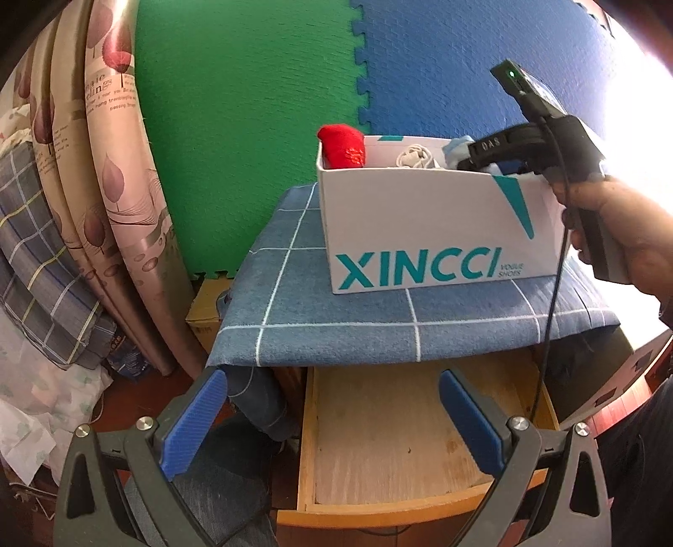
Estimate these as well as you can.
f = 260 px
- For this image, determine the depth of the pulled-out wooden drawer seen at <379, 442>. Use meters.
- Approx. 0.324 m.
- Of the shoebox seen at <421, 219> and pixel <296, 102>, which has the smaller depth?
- The shoebox seen at <421, 219>.
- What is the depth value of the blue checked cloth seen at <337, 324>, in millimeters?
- Approx. 210 mm.
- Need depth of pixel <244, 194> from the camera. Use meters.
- Approx. 0.590 m.
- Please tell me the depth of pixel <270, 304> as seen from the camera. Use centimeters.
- Approx. 23.6 cm.
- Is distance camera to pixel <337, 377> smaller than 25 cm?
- No.
